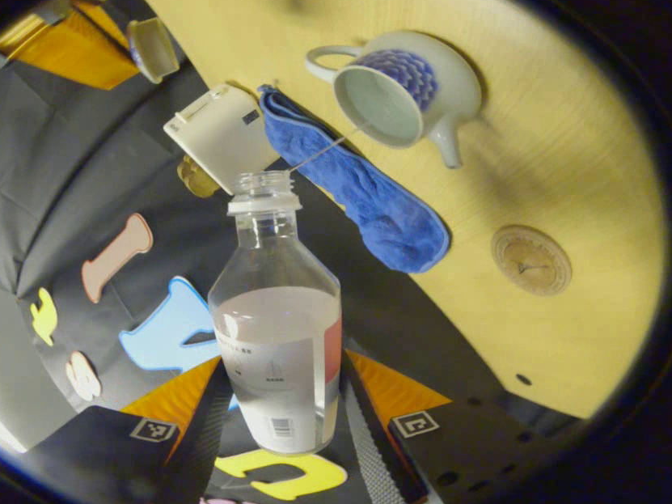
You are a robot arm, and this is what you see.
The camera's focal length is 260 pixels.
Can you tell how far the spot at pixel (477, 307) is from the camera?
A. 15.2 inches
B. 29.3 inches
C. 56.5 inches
A.
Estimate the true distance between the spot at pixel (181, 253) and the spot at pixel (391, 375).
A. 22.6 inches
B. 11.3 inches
A.
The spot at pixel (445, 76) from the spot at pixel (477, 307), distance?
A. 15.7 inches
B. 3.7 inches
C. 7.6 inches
A.
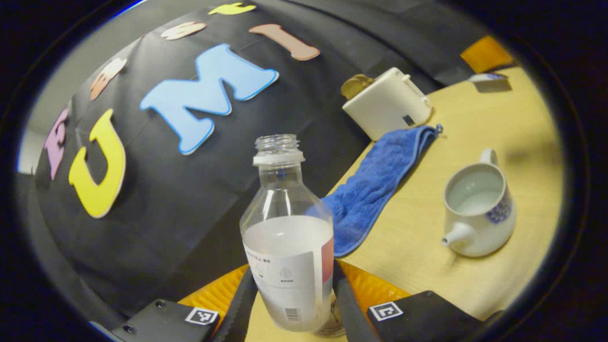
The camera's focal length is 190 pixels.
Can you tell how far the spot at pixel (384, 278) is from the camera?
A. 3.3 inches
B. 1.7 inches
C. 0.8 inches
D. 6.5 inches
D.
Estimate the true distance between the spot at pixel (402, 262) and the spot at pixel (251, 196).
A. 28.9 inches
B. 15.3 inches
B.
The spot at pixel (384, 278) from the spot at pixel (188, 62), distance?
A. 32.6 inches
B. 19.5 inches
A.
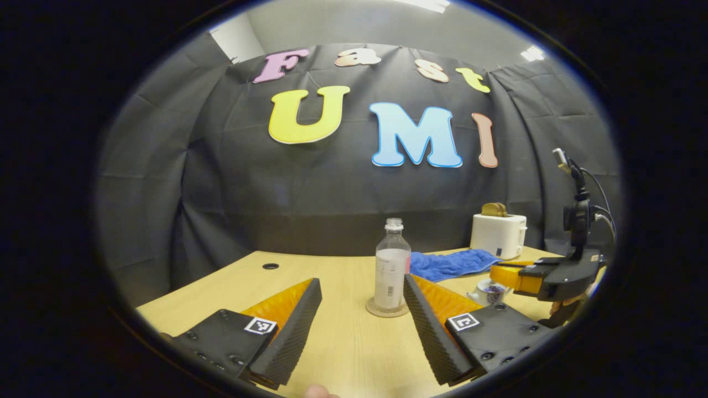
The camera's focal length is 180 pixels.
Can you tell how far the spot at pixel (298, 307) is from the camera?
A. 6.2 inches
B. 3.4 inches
B.
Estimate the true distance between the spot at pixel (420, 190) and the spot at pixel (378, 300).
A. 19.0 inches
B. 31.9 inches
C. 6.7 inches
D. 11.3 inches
A.
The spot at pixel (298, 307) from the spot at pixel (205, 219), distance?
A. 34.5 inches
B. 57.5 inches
A.
